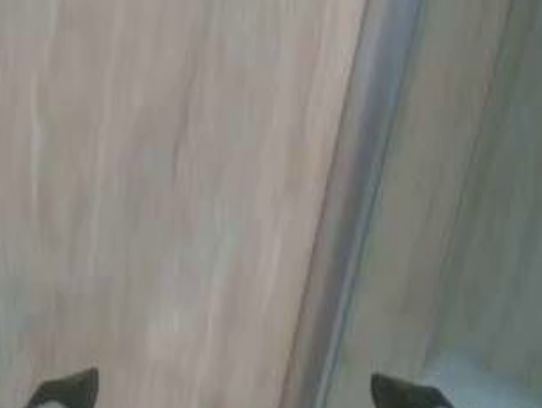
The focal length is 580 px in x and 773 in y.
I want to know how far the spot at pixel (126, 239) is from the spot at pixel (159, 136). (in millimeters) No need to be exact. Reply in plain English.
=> About 52 mm.
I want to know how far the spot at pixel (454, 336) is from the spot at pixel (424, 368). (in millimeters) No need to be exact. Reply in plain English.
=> About 39 mm.
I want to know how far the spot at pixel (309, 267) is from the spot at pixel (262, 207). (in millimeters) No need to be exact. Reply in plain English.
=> About 129 mm.
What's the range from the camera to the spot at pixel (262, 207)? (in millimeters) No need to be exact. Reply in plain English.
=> It's roughly 475 mm from the lens.
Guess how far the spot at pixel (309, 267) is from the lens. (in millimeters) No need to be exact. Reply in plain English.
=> Depth: 587 mm.
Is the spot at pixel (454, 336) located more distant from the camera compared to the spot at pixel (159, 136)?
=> Yes
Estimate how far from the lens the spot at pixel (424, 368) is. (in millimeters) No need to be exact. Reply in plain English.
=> It's roughly 578 mm from the lens.
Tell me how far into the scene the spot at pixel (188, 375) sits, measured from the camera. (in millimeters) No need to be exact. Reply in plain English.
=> Around 452 mm.
